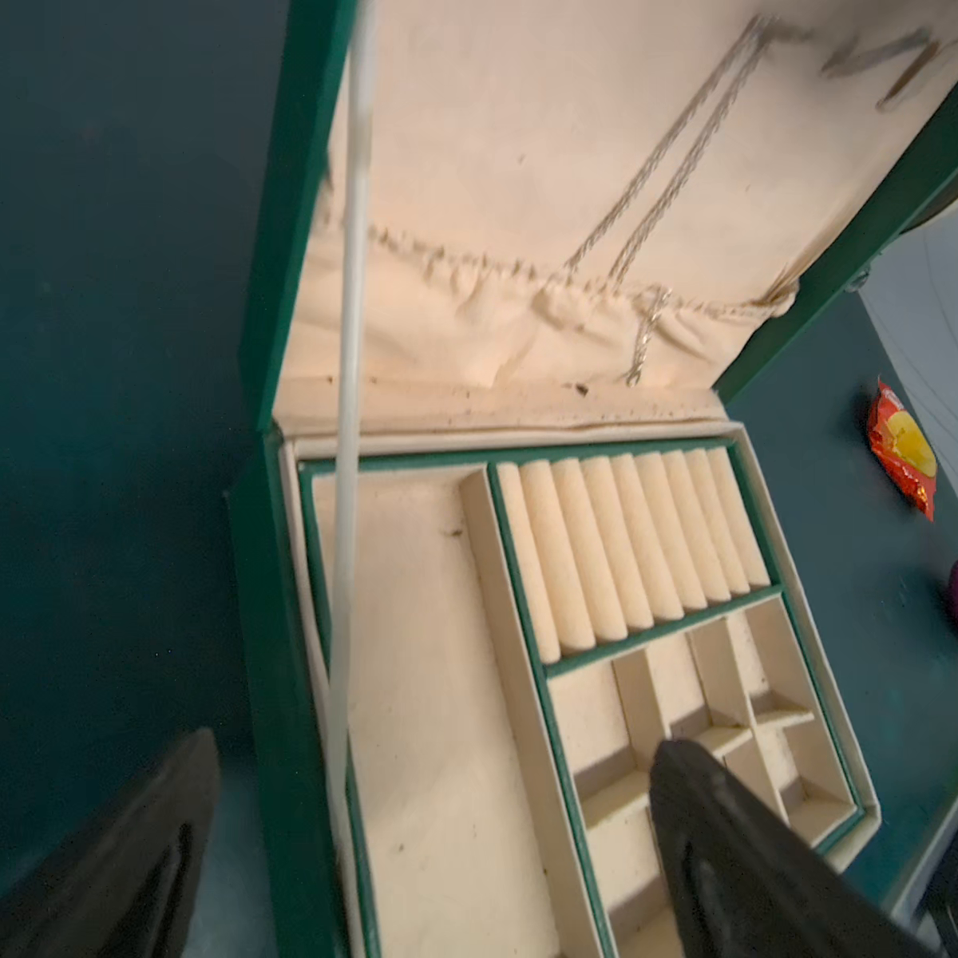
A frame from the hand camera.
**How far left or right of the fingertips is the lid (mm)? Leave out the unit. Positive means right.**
+55

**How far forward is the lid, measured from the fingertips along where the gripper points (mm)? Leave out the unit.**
112

